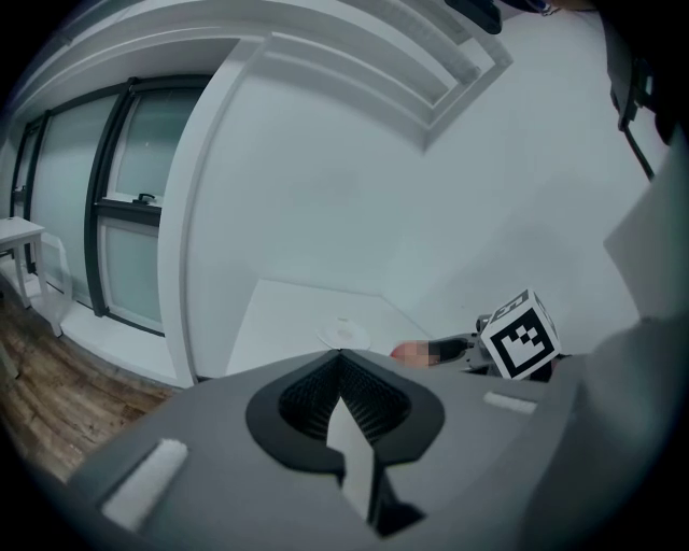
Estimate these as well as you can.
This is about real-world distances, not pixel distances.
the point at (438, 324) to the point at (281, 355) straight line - 20.2 in
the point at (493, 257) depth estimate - 15.2 in
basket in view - no
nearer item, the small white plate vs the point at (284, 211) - the small white plate
